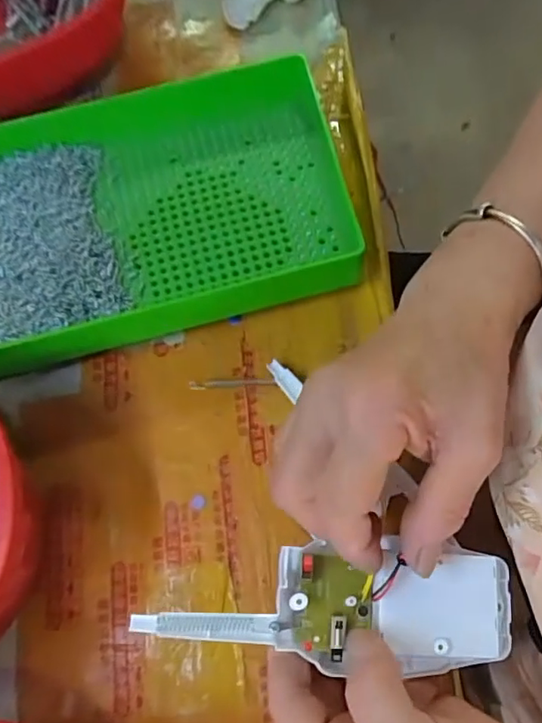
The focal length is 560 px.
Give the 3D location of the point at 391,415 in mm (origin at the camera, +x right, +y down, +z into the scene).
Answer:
(43, 20, 199)

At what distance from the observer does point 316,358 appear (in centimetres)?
34.5

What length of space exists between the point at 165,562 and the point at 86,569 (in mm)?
44

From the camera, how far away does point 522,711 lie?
249 millimetres

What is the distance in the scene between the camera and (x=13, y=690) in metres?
0.295

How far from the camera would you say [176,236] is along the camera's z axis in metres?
0.382

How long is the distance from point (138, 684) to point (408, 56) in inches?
58.70

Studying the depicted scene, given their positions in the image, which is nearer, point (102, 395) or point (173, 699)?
point (173, 699)

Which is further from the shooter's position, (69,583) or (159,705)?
(69,583)

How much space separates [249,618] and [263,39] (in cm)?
40.1

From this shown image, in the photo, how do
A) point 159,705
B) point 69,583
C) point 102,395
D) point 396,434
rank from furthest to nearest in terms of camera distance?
point 102,395 → point 69,583 → point 159,705 → point 396,434

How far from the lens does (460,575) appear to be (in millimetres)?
235

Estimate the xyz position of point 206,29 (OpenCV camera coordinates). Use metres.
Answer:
(-0.039, -0.223, 0.454)

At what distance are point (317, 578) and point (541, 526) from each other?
0.106m

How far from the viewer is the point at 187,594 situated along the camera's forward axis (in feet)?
0.978

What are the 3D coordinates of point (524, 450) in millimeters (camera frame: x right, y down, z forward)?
(118, 41, 246)

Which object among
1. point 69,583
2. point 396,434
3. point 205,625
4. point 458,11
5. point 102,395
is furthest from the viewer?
point 458,11

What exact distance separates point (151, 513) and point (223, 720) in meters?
0.119

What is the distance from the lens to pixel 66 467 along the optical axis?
342mm

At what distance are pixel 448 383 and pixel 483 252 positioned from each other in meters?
0.076

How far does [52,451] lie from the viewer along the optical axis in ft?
1.136

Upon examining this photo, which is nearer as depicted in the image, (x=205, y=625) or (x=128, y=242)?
(x=205, y=625)

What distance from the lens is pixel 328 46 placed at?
17.24 inches
